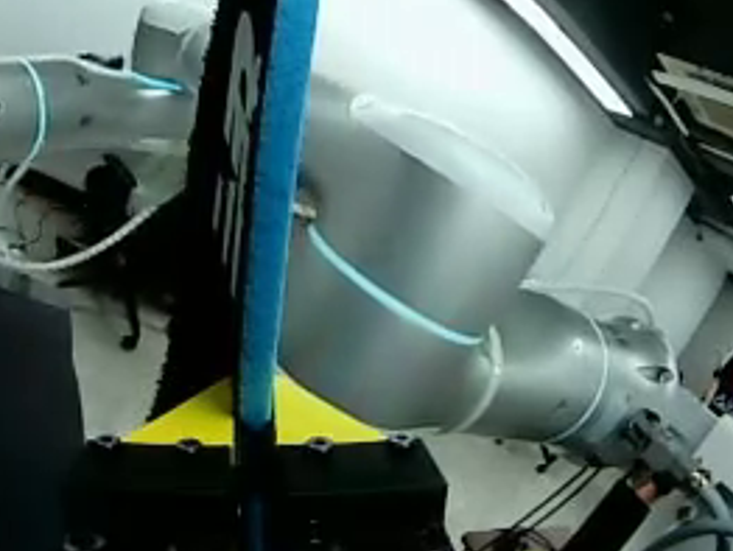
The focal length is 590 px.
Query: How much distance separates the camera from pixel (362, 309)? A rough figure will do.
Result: ~0.31 m
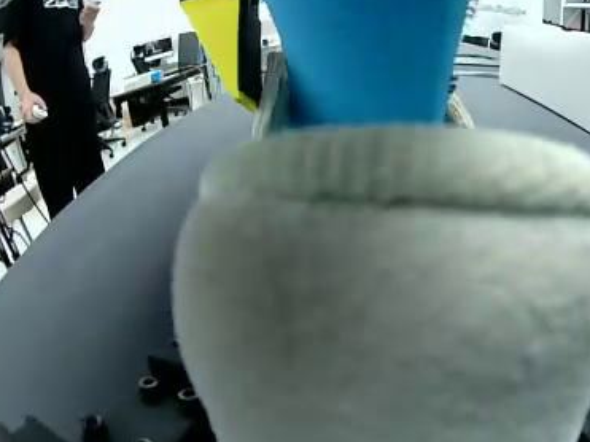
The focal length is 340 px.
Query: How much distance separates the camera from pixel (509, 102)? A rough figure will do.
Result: ~0.46 m
